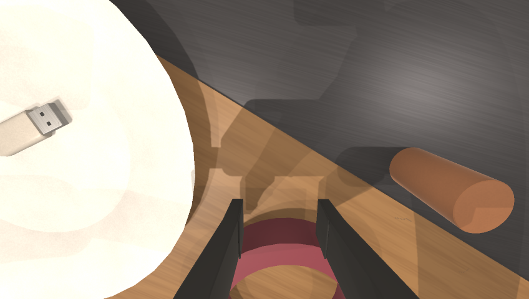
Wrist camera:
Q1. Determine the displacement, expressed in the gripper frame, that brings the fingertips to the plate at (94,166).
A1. 104 mm left / 27 mm up / 9 mm forward

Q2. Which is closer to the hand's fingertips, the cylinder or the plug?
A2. the cylinder

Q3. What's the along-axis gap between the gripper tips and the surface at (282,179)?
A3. about 14 mm

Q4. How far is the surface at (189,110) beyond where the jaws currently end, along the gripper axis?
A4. about 13 mm

